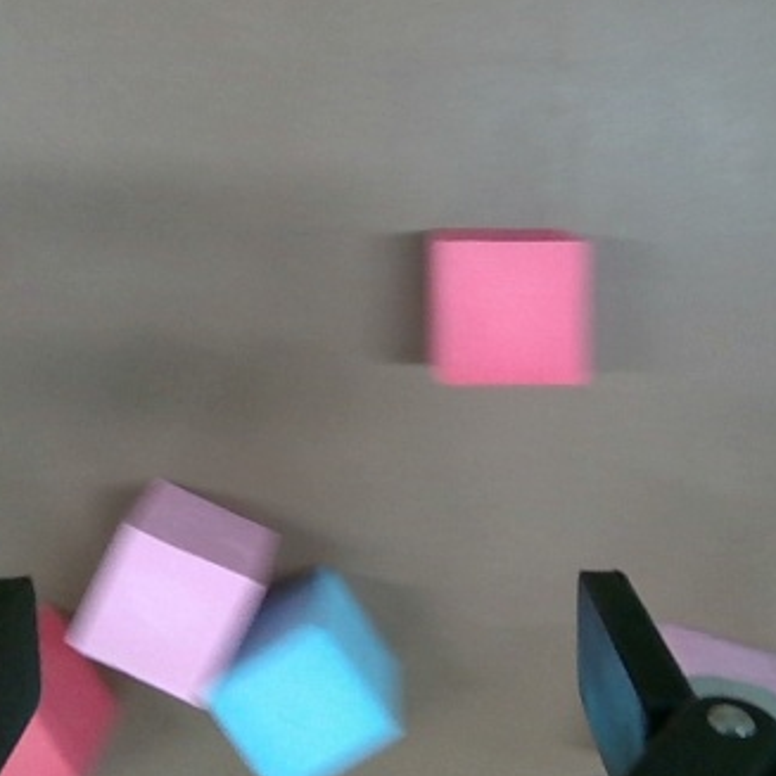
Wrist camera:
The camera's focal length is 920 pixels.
1. From the camera's view, which side of the light blue block near (307, 701) faces away from the pink cube near (181, 582), right or left, so a sideways reach there won't hit the pink cube near (181, 582)?
right
2. Suppose the red block near (55, 760) got nudged directly away from the light blue block near (307, 701). Would it move to the right or left in the image?
left
3. To slide the pink cube near (181, 582) until it touches the red block near (55, 760), which way, right or left, must the pink cube near (181, 582) be pushed as seen in the image?
left
